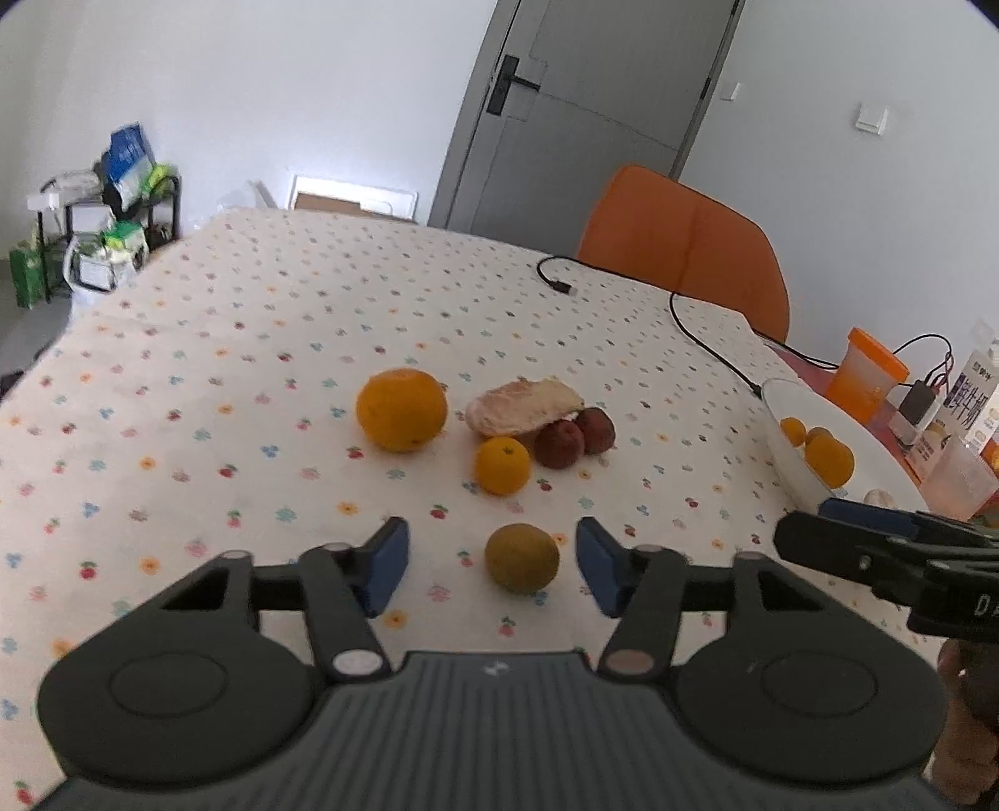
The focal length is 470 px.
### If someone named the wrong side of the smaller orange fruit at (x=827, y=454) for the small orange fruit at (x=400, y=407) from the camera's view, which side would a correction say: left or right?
left

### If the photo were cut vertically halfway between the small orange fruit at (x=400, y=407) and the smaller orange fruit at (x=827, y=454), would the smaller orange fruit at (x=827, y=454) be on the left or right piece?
right

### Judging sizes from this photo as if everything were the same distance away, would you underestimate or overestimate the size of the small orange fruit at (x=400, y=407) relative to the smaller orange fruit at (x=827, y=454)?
overestimate

